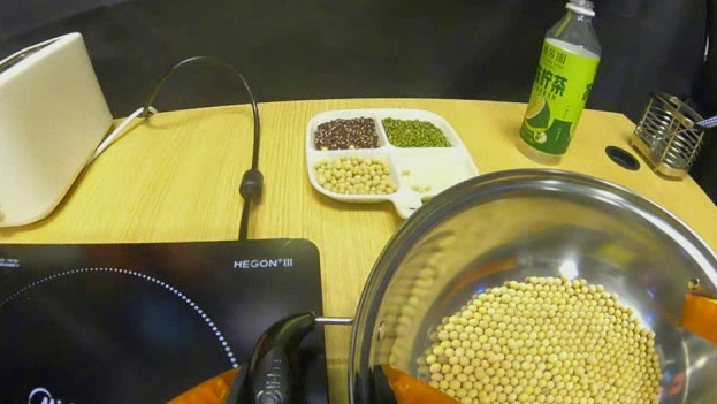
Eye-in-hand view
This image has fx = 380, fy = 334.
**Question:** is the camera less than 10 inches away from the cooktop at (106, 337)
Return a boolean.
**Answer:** True

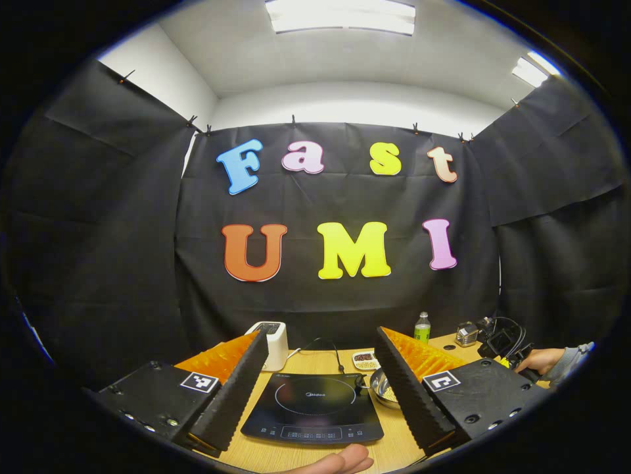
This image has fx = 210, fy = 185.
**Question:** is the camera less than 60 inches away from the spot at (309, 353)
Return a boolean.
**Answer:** True

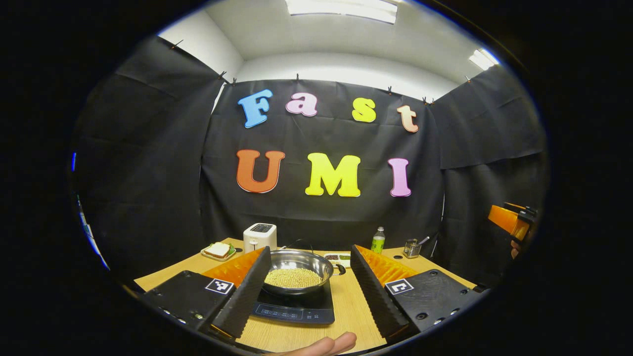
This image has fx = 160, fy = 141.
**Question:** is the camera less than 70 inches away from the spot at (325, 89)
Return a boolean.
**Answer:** True

